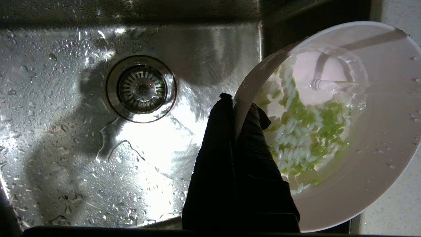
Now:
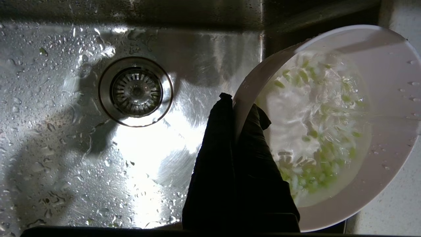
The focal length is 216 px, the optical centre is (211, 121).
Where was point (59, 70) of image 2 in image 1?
[68, 73]
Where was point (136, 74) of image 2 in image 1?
[141, 72]
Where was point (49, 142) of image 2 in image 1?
[63, 142]
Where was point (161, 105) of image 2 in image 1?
[167, 100]
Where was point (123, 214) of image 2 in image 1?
[137, 207]
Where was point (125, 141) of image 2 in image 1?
[135, 137]
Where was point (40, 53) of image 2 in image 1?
[49, 58]
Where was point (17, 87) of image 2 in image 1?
[31, 92]
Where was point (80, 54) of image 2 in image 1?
[86, 56]
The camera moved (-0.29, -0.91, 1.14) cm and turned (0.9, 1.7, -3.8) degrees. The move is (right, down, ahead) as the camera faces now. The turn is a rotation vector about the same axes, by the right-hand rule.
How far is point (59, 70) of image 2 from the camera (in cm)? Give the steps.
Same point in image 1: (68, 73)
Lens distortion: small
With the camera's turn undone = (68, 73) rotated by (-0.9, -1.7, 3.8) degrees = (63, 66)
Parallax in x = 63 - 59 = 4 px, too small to triangulate
Depth by eye: about 31.2 cm
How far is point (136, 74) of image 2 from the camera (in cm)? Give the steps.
Same point in image 1: (141, 72)
Lens distortion: small
With the camera's turn undone = (141, 72) rotated by (-0.9, -1.7, 3.8) degrees = (137, 70)
Parallax in y = 70 - 74 = -4 px, too small to triangulate
Depth by eye: about 35.1 cm
